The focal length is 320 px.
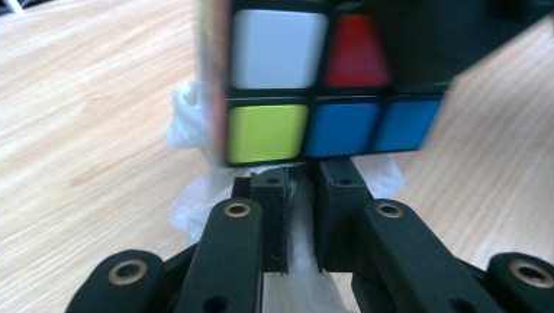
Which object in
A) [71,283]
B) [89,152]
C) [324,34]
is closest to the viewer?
[324,34]

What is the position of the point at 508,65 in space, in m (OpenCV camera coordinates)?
(0.176, -0.069, 0.244)

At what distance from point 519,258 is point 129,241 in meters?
0.150

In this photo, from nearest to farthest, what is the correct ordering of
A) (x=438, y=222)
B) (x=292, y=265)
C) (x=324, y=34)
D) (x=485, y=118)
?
(x=324, y=34) → (x=292, y=265) → (x=438, y=222) → (x=485, y=118)

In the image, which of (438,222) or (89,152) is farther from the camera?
(89,152)

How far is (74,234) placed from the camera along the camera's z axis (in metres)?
0.154

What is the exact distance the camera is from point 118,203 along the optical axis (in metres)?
0.165

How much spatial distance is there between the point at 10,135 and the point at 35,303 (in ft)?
0.395

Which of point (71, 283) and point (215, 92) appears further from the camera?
point (71, 283)

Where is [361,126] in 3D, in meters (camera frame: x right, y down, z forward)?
(0.020, -0.007, 0.076)

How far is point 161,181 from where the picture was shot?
174 mm

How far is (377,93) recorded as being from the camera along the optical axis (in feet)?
0.231

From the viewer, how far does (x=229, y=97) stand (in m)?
0.061

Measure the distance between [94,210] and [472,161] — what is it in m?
0.211

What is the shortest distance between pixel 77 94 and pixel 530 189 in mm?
291

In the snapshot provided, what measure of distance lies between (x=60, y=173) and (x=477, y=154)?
244 mm

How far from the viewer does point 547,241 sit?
0.154 meters

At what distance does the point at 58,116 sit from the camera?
207mm

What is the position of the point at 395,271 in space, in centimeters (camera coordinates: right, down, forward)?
(2.1, 2.0, 5.6)

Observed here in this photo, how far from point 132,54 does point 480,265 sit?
0.896 feet

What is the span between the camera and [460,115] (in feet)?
0.684

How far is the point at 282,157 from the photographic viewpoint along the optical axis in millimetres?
75

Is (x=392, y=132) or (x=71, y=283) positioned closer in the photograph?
(x=392, y=132)
